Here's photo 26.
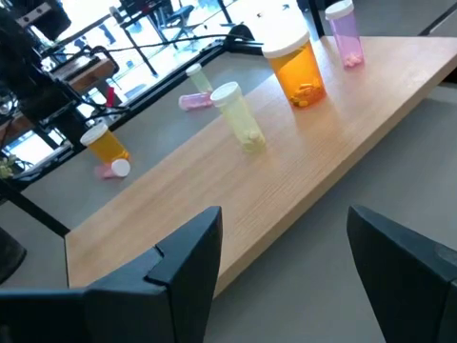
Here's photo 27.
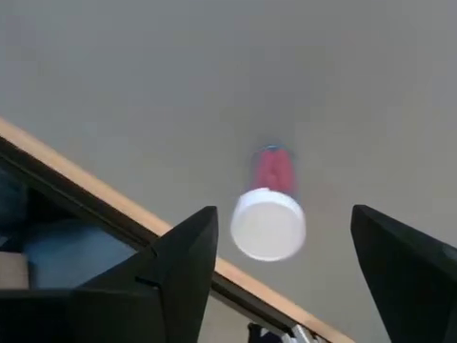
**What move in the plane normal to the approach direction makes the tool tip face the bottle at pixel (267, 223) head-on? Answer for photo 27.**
Left 0.8 cm, then up 0.2 cm.

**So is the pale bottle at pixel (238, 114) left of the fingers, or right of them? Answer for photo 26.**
Left.

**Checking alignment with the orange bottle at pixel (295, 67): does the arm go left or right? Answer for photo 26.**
Right.

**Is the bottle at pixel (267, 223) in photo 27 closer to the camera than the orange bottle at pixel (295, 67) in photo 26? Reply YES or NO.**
YES.

